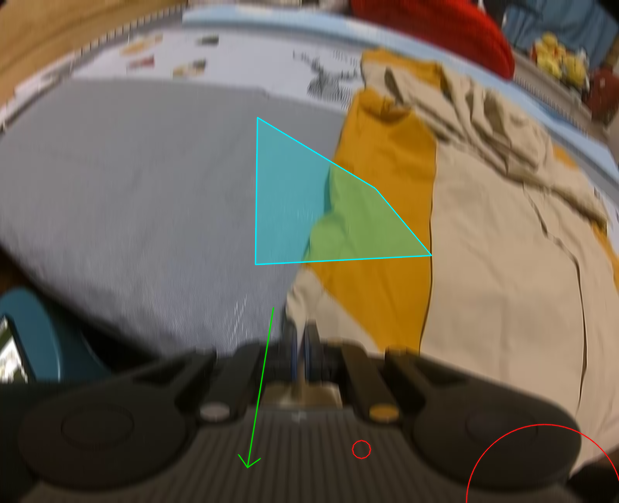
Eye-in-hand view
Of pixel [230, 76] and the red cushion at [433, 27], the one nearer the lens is pixel [230, 76].
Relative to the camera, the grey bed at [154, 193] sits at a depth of 0.245m.
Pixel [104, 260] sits 0.201m from the camera.
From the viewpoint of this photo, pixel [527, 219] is 0.294m away.
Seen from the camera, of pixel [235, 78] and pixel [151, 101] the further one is pixel [235, 78].
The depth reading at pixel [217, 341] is 0.184m.
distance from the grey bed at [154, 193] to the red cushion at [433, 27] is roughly 0.903m
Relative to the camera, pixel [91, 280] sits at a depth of 0.190m.
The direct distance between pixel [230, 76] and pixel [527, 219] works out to 0.492m.
